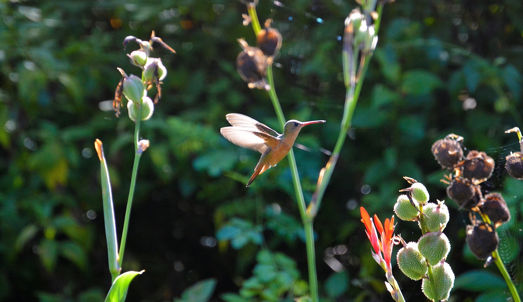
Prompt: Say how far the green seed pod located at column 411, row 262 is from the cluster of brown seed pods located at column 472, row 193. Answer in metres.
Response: 0.068 m

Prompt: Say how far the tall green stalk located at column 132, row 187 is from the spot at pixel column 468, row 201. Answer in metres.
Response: 0.265 m

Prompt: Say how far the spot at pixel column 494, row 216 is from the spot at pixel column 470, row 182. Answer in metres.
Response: 0.030 m

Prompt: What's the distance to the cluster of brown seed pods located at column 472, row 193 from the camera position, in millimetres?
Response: 453 mm

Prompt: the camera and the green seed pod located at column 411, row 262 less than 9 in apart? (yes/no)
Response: no

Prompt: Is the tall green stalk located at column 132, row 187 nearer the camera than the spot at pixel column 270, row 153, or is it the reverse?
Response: the tall green stalk located at column 132, row 187

